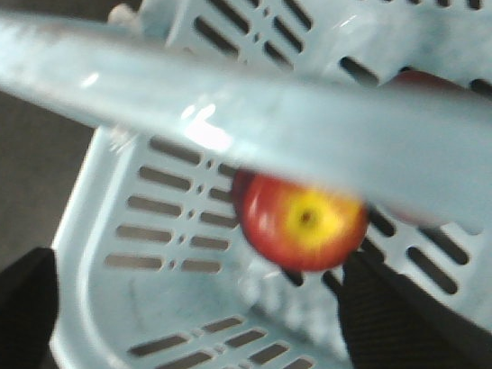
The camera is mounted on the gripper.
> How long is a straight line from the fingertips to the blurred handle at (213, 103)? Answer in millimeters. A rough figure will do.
About 54 millimetres straight-line.
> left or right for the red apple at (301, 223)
right
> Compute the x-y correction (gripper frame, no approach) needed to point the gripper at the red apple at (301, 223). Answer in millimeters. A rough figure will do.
It's 50 millimetres right and 37 millimetres down.
